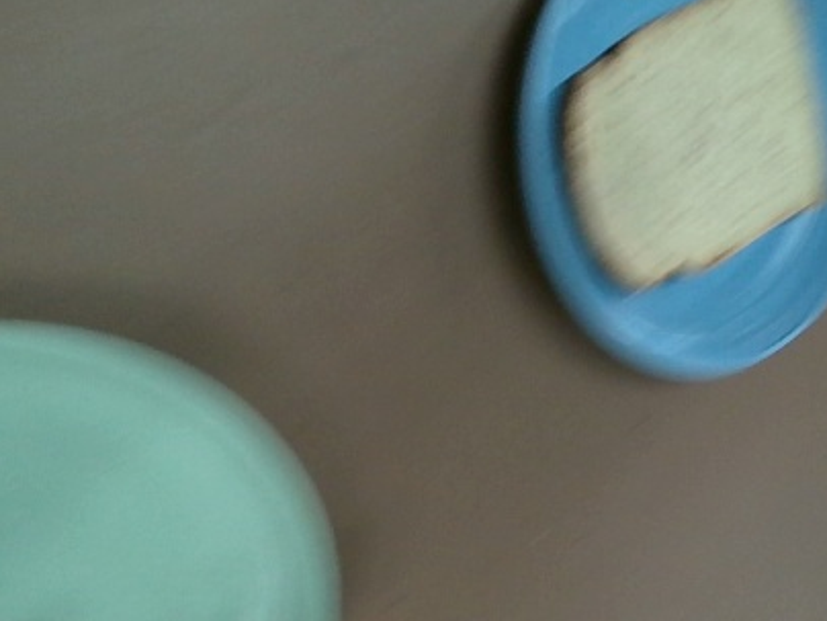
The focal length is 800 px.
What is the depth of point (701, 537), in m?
0.402
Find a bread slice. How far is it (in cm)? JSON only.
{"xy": [690, 128], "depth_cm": 31.8}
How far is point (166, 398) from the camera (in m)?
0.240
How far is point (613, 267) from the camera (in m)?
0.315
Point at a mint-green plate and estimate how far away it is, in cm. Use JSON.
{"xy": [64, 511], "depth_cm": 24.0}
